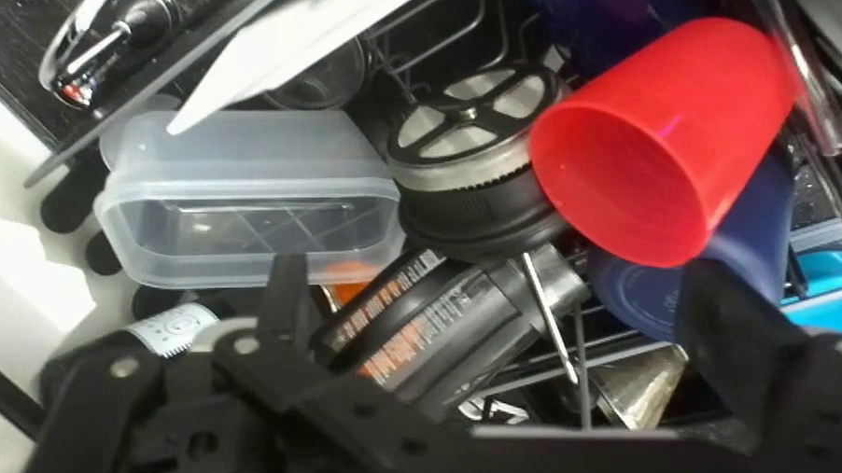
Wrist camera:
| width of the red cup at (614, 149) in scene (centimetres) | 7.0 |
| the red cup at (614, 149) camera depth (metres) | 0.286 |
